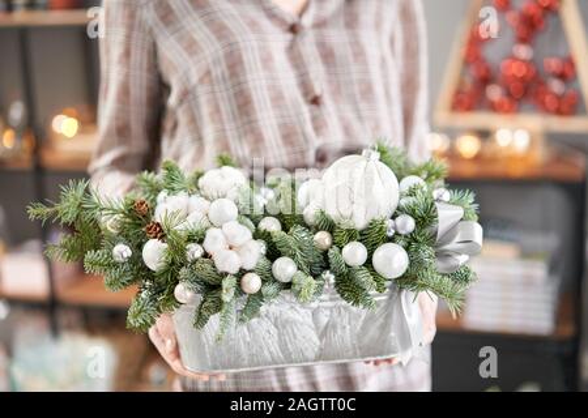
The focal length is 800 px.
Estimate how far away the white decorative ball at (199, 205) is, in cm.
85.8
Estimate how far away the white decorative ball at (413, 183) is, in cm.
90.5
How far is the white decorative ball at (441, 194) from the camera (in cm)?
88.9
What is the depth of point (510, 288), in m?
2.10
